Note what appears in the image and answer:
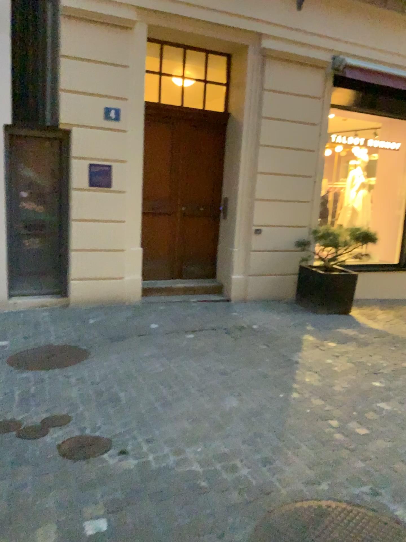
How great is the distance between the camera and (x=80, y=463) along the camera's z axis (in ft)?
7.66

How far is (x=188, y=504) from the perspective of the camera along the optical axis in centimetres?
203

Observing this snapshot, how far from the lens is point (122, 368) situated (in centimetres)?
377

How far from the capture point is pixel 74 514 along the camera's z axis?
193cm

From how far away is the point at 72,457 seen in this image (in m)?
2.39

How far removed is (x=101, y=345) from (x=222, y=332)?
4.40ft

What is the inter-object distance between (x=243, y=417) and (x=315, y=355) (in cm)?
163

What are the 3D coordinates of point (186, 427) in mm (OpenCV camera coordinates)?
(-98, 990, 2758)

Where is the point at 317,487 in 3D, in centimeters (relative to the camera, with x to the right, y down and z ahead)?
(55, 107, 218)

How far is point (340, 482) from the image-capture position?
7.29 ft

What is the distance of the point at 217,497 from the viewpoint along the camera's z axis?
6.84ft

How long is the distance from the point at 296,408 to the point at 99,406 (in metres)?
1.33

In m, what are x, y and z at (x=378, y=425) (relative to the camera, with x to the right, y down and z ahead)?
(1.13, 1.03, 2.91)

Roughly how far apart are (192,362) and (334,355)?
141 centimetres

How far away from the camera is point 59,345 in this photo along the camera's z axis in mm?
4352

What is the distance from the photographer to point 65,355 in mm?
4051
